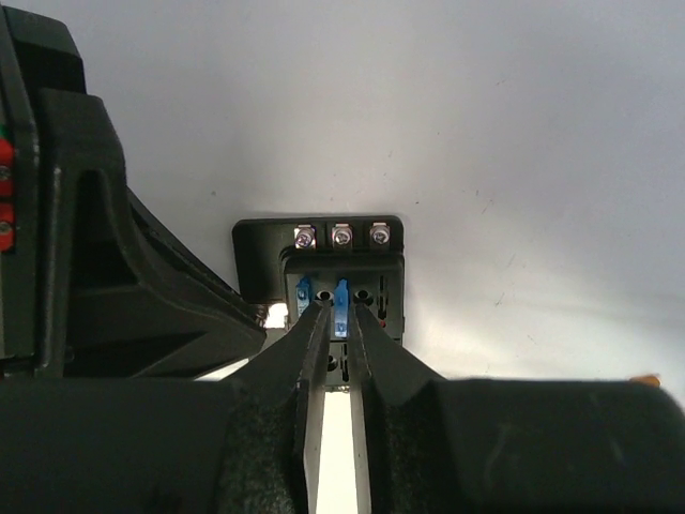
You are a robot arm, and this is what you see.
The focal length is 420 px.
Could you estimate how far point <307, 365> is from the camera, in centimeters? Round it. About 9 centimeters
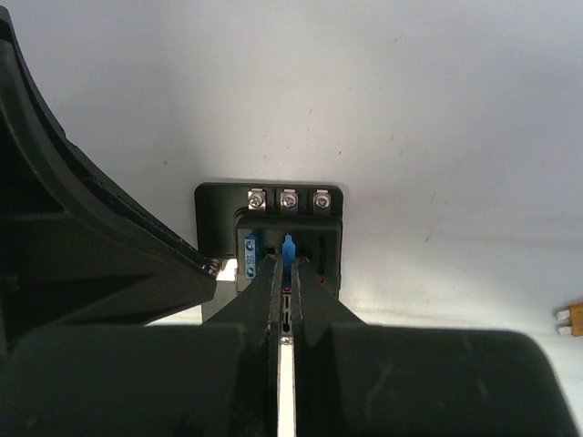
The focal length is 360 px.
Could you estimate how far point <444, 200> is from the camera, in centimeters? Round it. About 17 centimeters
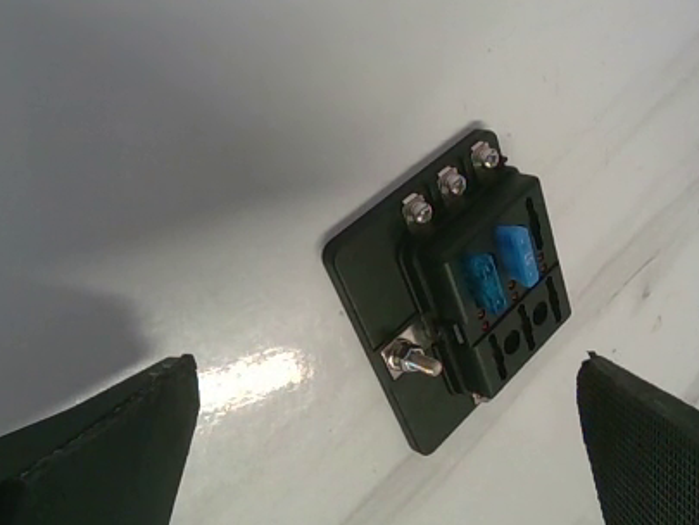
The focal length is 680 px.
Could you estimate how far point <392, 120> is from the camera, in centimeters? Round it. About 19 centimeters
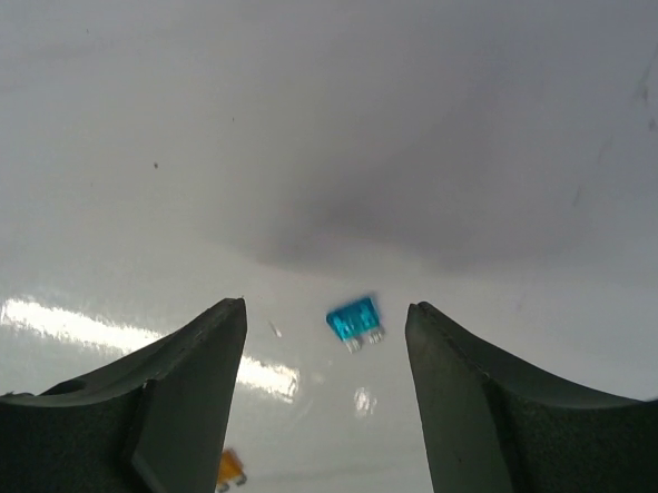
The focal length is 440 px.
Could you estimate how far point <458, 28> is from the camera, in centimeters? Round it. About 14 centimeters
